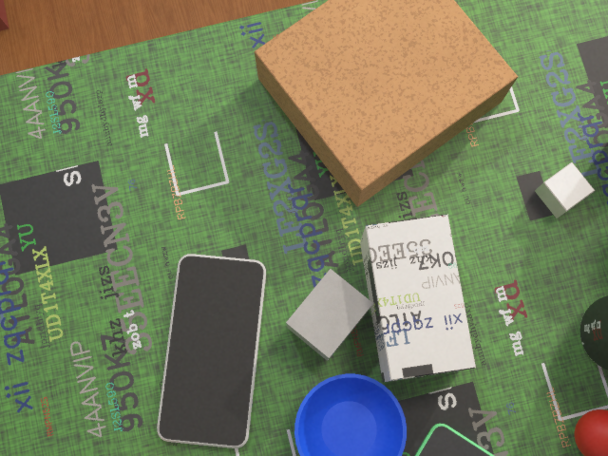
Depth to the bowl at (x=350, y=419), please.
714 mm.

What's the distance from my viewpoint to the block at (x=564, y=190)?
724 mm.

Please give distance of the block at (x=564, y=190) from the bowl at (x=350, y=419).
266 mm.

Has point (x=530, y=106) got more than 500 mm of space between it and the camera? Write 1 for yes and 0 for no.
1

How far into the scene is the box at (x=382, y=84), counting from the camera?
709 mm.

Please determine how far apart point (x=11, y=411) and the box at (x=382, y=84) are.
417 mm.

